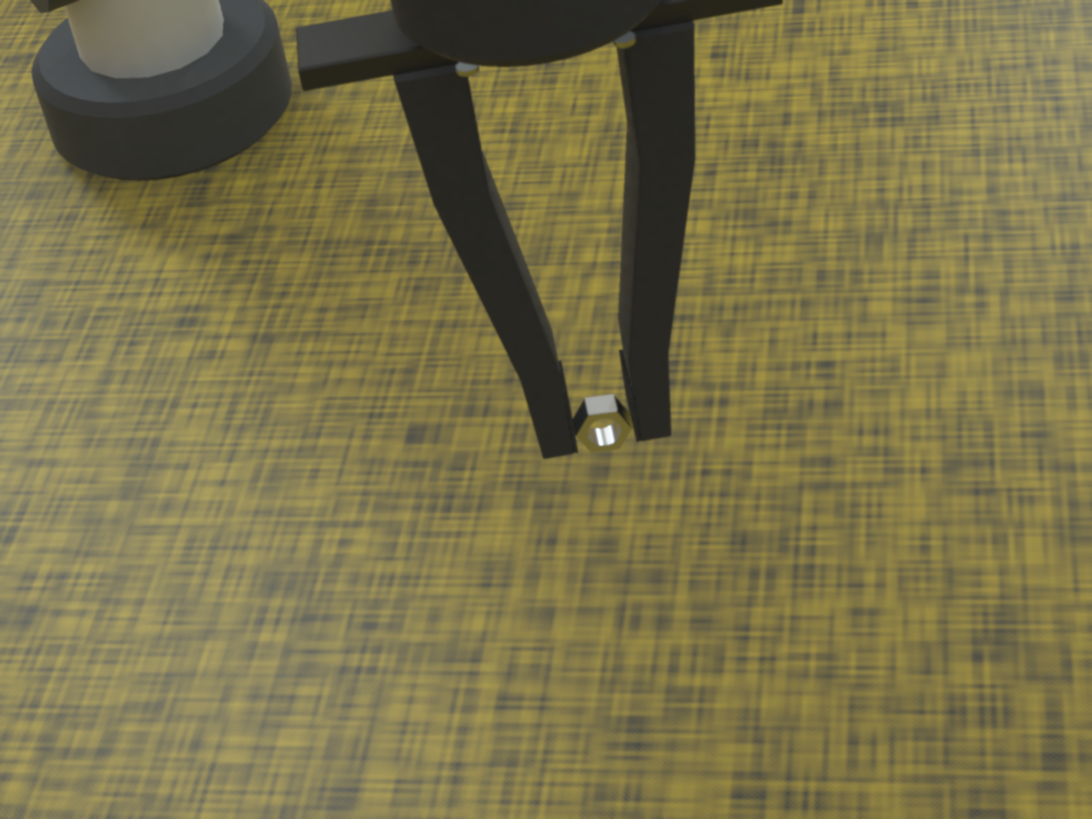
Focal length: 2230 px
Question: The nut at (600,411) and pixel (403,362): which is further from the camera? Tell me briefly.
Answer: Of the nut at (600,411) and pixel (403,362), the one farther from the camera is pixel (403,362).

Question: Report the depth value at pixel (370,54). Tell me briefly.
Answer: In camera coordinates, pixel (370,54) has a depth of 48.7 cm.

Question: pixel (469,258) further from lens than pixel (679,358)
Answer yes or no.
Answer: No.

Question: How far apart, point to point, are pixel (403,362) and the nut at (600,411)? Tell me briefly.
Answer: The segment joining pixel (403,362) and the nut at (600,411) has a length of 18.3 cm.

